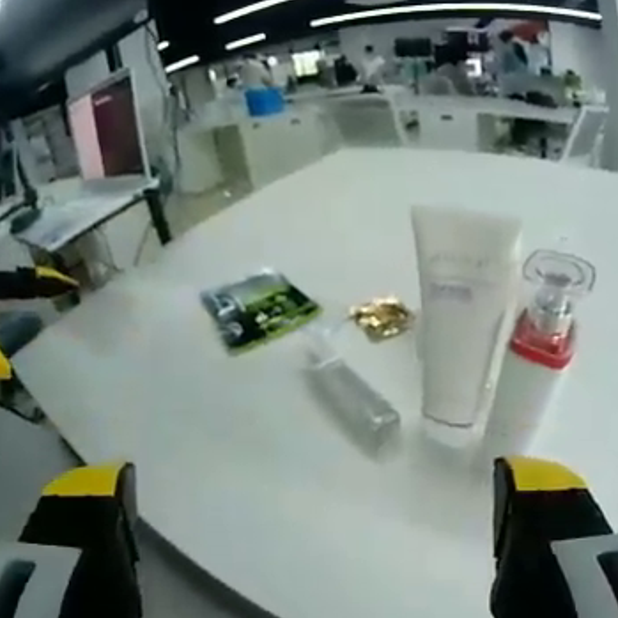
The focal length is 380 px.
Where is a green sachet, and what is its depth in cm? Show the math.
Location: (259, 309)
Edges: (215, 325), (298, 289)
Span in pixels = sqrt((298 - 215)^2 + (325 - 289)^2) = 90 px
Real span: about 11.6 cm
Distance = focal length * real span / span in pixels = 380 * 11.6 / 90 = 49.0 cm
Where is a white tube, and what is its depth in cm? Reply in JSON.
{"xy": [464, 319], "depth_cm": 20.1}
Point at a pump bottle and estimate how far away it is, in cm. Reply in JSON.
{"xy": [533, 374], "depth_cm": 17.4}
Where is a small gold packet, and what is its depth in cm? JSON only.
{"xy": [381, 319], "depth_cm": 41.7}
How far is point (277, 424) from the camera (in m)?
0.32
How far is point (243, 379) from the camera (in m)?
0.37
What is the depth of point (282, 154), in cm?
282.8
